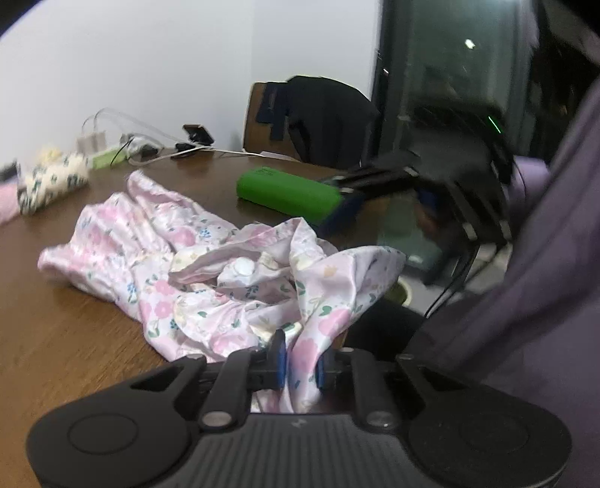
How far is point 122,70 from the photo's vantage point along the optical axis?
0.554 m

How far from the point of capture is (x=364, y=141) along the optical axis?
0.773 meters

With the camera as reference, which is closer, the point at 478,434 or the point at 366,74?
the point at 478,434

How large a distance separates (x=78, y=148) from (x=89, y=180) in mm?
175

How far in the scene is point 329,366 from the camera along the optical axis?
0.107 meters

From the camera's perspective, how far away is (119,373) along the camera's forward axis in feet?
0.484

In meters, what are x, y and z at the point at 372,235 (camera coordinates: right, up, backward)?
(0.086, 0.034, -0.330)

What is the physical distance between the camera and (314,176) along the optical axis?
1.613ft

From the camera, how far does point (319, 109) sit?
0.765 meters

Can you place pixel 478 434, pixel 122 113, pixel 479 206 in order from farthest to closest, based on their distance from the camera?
pixel 122 113, pixel 479 206, pixel 478 434

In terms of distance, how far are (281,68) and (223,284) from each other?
119.5 cm

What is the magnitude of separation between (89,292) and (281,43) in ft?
4.013

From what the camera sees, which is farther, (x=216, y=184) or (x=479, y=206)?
(x=216, y=184)

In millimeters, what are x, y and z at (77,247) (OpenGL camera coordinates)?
(-215, 15, -203)

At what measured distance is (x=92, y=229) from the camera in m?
0.205

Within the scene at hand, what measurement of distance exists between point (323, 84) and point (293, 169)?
47.1 cm

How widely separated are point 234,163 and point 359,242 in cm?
33.3

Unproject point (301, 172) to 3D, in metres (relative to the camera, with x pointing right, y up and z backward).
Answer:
(-0.001, 0.167, -0.498)

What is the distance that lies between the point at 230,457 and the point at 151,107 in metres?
0.996

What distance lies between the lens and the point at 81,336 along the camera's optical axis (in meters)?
0.164

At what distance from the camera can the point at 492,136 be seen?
0.613 ft

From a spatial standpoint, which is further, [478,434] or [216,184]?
[216,184]

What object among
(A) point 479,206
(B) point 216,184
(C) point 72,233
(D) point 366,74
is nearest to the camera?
(A) point 479,206
